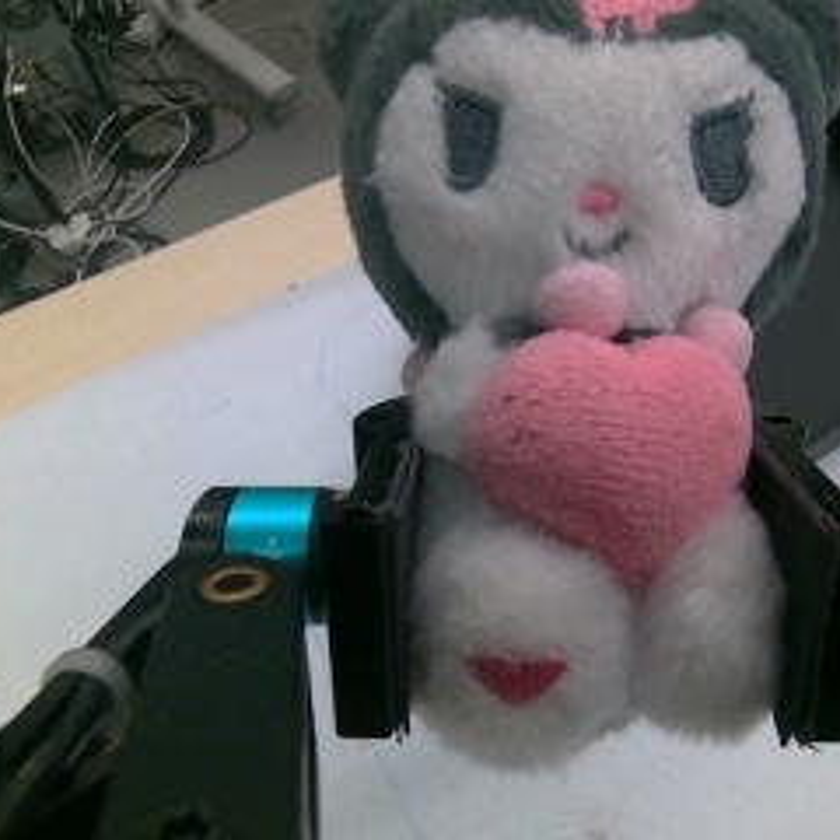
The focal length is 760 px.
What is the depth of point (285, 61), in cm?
159.7
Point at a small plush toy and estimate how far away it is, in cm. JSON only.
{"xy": [586, 138], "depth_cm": 6.7}
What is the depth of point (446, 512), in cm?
8.3
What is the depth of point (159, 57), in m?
1.600
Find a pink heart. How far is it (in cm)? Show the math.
Position in the image: (607, 432)
Endpoints: (554, 532), (668, 338)
Size in pixels = sqrt((668 - 554)**2 + (532 - 338)**2) = 225 px
Physical size ~ 2.2 cm
Depth = focal length * physical size / size in pixels = 760 * 2.2 / 225 = 7.4 cm
